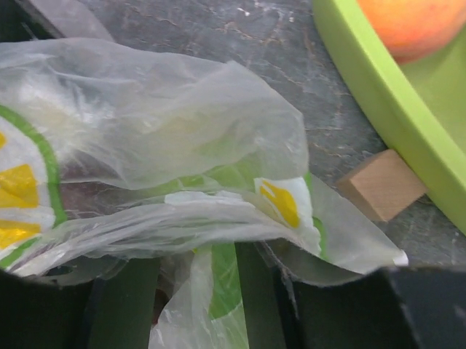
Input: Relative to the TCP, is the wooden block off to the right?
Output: Yes.
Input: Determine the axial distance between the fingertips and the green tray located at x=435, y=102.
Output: Roughly 3.2 in.
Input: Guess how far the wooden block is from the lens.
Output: Roughly 6.8 in.
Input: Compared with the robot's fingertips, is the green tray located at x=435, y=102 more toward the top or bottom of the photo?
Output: Top.
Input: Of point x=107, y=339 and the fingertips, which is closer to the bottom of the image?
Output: Point x=107, y=339.
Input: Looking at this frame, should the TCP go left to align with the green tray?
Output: No.
